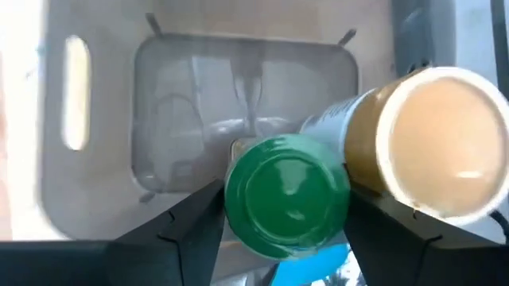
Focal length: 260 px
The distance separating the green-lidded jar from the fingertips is 0.9 inches.
